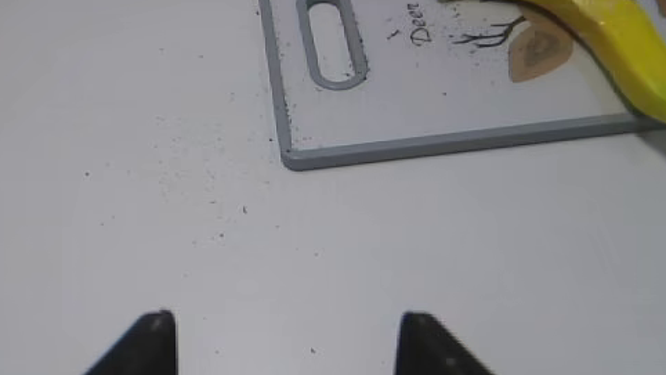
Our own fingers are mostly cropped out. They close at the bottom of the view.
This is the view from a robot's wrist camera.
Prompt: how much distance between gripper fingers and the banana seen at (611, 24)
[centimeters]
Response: About 40 cm.

